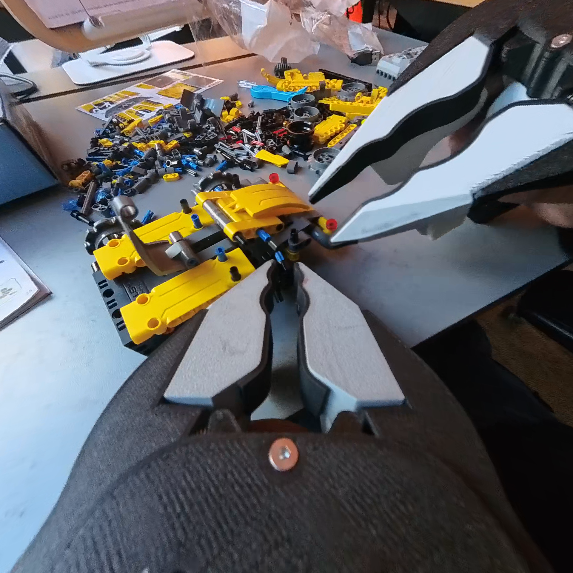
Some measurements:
closer to camera (the grey table seen at (403, 294) vs the sticker sheet seen at (149, 93)): The grey table
distance from camera to point (155, 106): 35.3 cm
the sticker sheet seen at (149, 93) distance from the grey table seen at (403, 294): 48.3 cm
point (197, 286)–point (302, 483) distance: 11.1 cm
estimated depth of point (302, 483): 4.6 cm
depth difference (point (23, 115) farther than point (197, 286)): 14.6 cm
